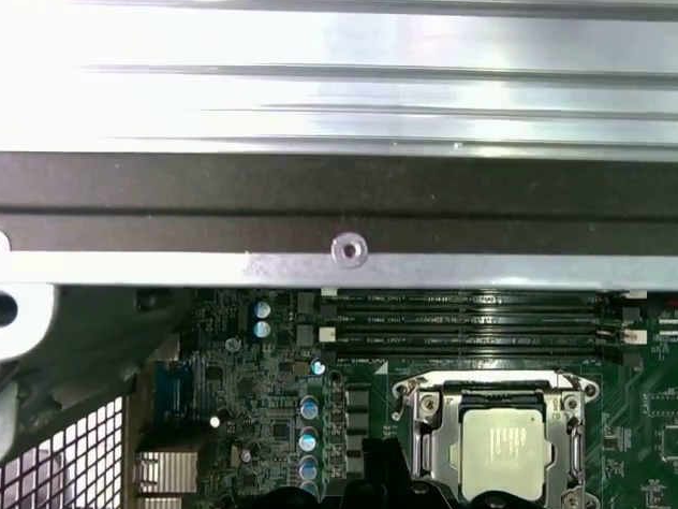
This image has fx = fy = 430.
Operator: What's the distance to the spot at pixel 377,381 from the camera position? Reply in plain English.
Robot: The camera sees the spot at pixel 377,381 at a depth of 20.5 centimeters.
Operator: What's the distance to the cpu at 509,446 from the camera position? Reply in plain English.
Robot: The camera sees the cpu at 509,446 at a depth of 19.8 centimeters.
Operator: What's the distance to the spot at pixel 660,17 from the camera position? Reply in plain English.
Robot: The camera sees the spot at pixel 660,17 at a depth of 24.2 centimeters.
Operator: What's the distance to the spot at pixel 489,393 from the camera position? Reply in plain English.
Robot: The camera sees the spot at pixel 489,393 at a depth of 20.2 centimeters.
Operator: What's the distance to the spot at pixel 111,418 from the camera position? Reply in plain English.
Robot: The camera sees the spot at pixel 111,418 at a depth of 15.6 centimeters.
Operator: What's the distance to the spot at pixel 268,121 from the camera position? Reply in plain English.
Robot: The camera sees the spot at pixel 268,121 at a depth of 23.4 centimeters.
